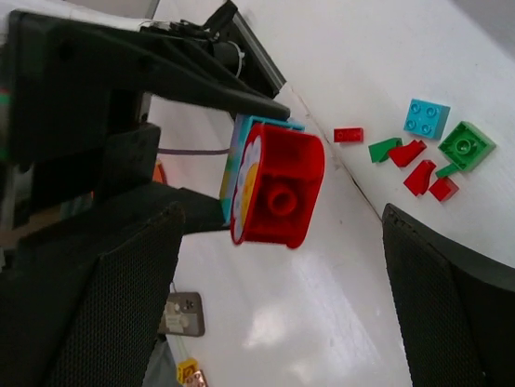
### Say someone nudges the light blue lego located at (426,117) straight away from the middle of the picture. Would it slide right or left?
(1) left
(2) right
(2) right

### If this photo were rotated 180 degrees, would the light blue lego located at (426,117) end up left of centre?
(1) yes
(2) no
(1) yes

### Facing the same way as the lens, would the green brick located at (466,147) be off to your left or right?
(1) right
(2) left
(1) right

